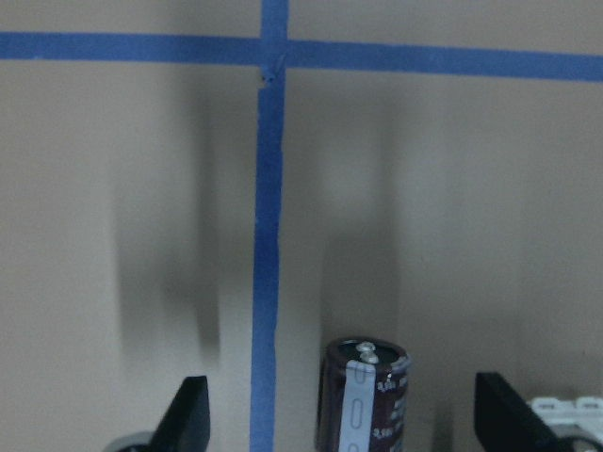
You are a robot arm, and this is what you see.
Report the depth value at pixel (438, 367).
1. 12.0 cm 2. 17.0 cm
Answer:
2.
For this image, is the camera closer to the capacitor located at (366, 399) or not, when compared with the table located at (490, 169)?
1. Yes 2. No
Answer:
1.
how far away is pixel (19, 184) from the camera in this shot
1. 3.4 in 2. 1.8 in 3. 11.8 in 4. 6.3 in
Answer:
4.
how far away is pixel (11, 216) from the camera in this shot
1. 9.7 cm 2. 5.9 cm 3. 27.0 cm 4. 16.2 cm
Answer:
4.
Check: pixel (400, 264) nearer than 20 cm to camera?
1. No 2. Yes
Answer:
2.
